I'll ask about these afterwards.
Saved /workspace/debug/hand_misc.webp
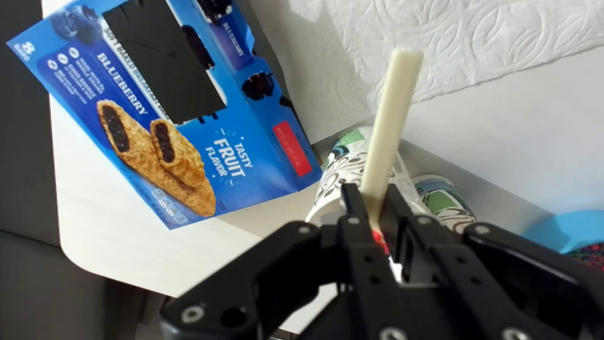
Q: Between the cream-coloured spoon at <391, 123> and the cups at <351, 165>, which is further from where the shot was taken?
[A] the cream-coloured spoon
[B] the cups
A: [B]
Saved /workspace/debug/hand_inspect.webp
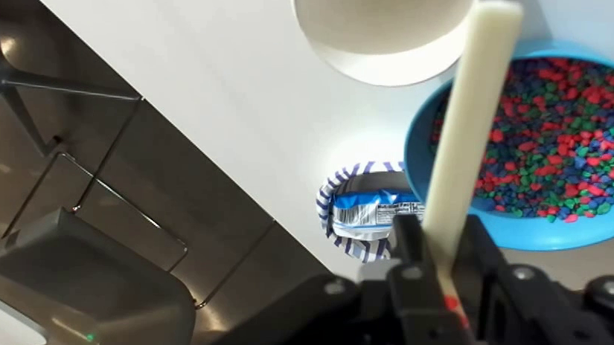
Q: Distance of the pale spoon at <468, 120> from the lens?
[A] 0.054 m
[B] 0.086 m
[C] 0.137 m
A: [C]
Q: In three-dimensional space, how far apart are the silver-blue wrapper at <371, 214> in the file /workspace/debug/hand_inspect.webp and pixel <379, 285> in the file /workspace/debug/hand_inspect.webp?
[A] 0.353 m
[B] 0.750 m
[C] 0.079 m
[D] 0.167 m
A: [A]
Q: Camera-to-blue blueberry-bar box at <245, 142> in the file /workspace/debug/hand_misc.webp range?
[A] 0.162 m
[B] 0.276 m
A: [B]
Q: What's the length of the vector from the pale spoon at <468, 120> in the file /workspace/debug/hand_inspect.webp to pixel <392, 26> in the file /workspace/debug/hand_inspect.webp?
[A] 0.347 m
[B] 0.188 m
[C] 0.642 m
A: [B]
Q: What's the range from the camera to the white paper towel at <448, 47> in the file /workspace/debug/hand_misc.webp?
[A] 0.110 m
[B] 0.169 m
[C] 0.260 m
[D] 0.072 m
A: [C]
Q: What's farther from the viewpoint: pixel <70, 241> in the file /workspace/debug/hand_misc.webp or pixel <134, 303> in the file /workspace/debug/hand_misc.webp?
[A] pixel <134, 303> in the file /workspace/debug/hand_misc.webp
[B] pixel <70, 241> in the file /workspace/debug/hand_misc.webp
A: [A]
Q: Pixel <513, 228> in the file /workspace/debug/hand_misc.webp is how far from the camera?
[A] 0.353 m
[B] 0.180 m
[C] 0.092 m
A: [A]
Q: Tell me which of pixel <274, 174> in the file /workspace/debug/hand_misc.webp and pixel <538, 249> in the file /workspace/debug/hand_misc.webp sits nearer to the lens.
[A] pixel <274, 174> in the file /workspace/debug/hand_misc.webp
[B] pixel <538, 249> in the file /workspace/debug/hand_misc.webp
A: [B]
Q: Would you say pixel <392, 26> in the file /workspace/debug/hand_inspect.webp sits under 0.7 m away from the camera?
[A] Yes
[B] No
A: [A]
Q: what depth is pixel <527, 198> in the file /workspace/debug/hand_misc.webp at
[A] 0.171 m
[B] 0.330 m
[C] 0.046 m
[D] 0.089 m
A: [B]
